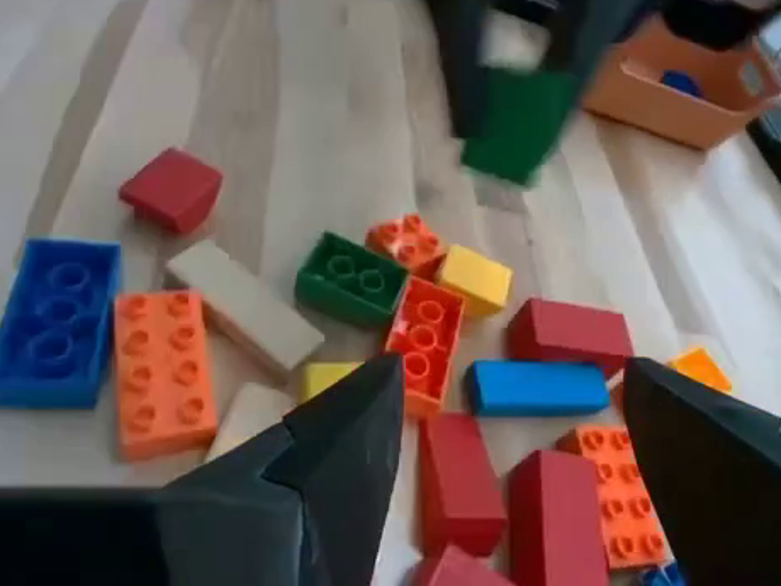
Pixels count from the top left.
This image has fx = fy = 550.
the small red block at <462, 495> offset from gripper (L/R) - left: 0.013 meters
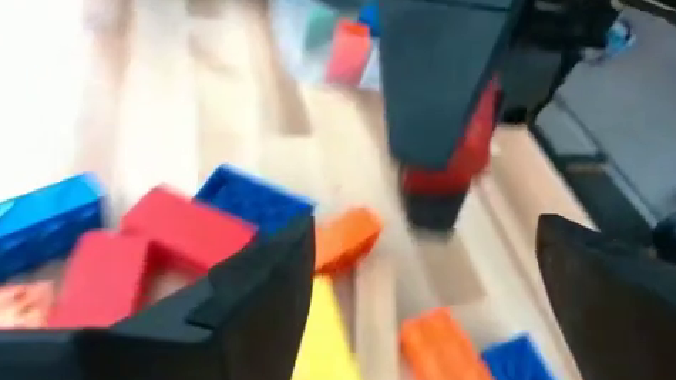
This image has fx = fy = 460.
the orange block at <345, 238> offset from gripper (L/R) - left: 0.032 meters
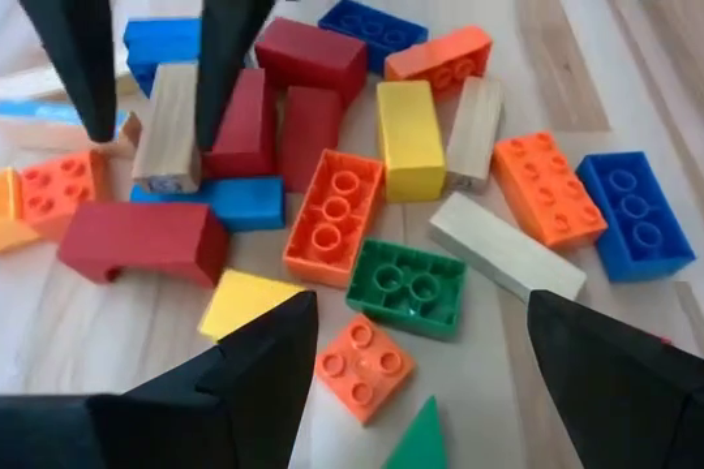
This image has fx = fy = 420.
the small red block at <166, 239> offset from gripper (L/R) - left: 0.104 meters
